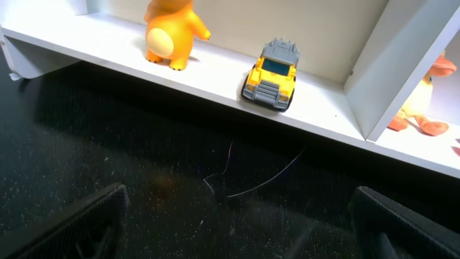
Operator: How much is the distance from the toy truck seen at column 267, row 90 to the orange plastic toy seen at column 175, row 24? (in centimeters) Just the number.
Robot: 15.2
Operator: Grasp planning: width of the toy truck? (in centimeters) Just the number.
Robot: 5.2
